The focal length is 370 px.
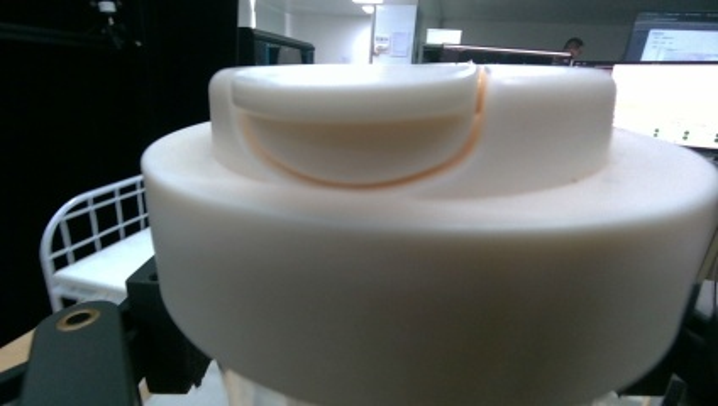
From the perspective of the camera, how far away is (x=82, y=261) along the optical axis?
296 millimetres

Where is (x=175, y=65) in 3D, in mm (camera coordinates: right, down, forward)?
(-622, -468, 1243)

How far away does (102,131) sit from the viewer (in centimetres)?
117.1

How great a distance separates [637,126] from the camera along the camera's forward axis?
5.506ft

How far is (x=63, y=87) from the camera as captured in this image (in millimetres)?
1051

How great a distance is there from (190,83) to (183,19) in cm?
20.9

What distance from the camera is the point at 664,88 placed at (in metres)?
1.613

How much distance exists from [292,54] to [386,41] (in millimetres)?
2485

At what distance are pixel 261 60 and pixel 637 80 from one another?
5.410ft

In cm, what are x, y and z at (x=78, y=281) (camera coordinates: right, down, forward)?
(-20.8, 5.9, 27.2)

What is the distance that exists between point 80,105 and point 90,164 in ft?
0.595

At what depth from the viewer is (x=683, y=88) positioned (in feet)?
5.207

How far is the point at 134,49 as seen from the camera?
117.6 centimetres

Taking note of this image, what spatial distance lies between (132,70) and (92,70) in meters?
0.111

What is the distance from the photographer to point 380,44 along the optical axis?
3.783 metres

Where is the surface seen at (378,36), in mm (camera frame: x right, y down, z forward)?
(206, -1706, 3763)

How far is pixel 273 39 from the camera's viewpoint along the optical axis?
4.702 ft
